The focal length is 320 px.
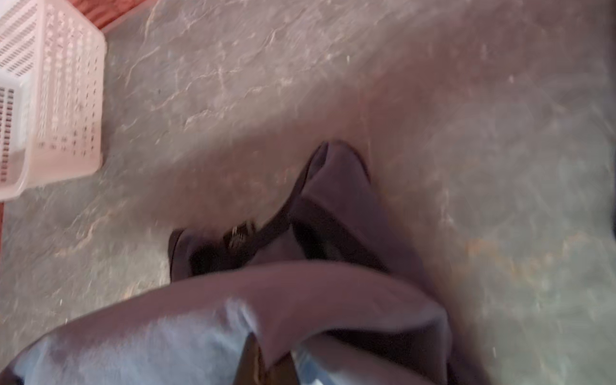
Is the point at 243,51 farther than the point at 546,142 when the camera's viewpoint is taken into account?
Yes

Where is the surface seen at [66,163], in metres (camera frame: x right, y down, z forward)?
(-0.294, -0.033, 0.351)

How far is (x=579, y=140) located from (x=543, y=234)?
0.05 meters

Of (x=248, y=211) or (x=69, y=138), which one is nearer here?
(x=248, y=211)

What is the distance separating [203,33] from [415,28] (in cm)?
22.4

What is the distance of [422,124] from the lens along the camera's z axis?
0.24 metres

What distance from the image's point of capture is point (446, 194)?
234mm

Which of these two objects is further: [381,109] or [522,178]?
[381,109]

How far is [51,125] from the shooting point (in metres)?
0.33

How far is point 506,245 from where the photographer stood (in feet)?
0.72

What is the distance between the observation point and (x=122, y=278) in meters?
0.38

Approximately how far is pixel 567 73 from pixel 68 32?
48.9cm

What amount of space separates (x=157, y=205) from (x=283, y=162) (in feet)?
0.56

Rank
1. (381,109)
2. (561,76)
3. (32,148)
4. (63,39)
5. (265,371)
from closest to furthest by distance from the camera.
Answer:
(265,371) → (561,76) → (381,109) → (32,148) → (63,39)

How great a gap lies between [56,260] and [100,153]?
0.594 feet

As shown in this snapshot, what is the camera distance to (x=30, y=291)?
47.4 centimetres

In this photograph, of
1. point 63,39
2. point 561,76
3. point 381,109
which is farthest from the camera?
point 63,39

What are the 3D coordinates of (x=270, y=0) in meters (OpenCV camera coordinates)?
(-0.038, -0.177, 0.303)

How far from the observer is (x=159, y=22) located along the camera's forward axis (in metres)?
0.37

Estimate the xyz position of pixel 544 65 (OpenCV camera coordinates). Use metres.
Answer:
(0.141, -0.073, 0.215)

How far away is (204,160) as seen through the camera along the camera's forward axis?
0.33 m

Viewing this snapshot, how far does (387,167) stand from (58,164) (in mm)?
363

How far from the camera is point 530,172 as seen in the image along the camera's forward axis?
216 mm
